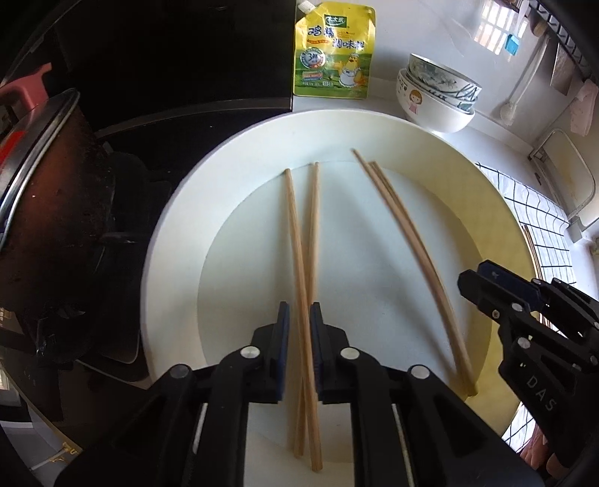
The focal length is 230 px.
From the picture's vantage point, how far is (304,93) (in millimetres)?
303

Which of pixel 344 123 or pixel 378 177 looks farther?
pixel 378 177

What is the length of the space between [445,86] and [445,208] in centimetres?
17.4

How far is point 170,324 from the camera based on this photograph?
0.11 meters

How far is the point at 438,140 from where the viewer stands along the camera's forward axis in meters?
0.16

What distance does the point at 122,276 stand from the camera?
14.3cm

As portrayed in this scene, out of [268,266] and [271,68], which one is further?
[271,68]

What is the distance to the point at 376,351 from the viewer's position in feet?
0.47

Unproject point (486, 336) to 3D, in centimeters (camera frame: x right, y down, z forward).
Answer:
(17.4, 7.9, 14.8)

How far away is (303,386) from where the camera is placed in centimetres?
12.9

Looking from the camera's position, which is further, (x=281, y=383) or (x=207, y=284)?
(x=207, y=284)

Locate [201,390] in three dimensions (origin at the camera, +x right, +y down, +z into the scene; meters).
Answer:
(-0.034, 0.048, 0.064)

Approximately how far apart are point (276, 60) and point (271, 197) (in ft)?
0.69

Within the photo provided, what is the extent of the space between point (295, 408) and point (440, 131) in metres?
0.40

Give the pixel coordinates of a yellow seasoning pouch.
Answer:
(333, 48)

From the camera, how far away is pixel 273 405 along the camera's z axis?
125 mm

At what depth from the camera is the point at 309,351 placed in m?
0.14

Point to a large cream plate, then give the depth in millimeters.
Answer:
[179, 210], 122 millimeters

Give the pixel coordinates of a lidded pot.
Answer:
(49, 187)

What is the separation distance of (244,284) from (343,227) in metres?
0.09
